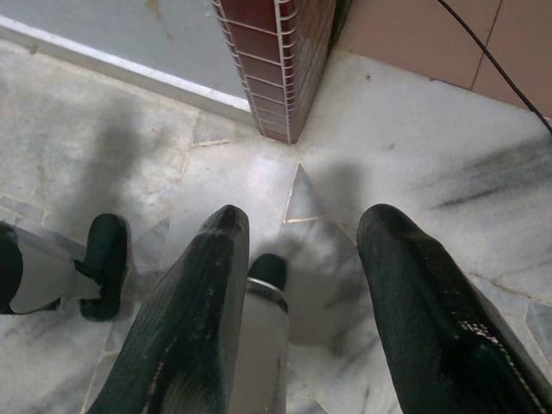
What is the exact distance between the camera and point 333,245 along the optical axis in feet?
2.131

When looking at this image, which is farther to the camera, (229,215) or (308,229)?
(308,229)

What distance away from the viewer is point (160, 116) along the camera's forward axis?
68.0 cm

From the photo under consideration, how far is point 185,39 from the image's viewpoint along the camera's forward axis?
437mm

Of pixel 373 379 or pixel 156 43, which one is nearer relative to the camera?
pixel 156 43

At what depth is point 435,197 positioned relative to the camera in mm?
634

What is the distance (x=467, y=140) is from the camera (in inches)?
25.21

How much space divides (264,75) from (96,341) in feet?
1.851

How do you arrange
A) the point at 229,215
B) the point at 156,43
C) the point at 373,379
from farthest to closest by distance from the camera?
1. the point at 373,379
2. the point at 156,43
3. the point at 229,215

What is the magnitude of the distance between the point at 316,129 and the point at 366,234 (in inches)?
23.29

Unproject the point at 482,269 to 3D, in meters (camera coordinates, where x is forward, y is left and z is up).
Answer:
(0.619, -0.371, -0.115)

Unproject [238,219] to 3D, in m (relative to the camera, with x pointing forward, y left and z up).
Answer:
(0.088, 0.009, -0.004)

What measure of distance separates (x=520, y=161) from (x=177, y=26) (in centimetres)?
61.9

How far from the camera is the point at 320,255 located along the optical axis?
2.130 feet

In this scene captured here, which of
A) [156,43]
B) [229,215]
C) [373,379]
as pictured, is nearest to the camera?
[229,215]

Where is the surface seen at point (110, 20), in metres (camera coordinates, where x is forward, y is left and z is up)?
(0.466, 0.219, 0.247)

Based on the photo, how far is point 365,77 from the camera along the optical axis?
667mm

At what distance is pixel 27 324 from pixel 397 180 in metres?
0.739

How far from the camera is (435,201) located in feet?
2.080

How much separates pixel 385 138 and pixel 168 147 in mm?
414

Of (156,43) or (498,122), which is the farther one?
(498,122)

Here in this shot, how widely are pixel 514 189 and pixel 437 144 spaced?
0.158 metres

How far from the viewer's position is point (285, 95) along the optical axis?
0.436 meters
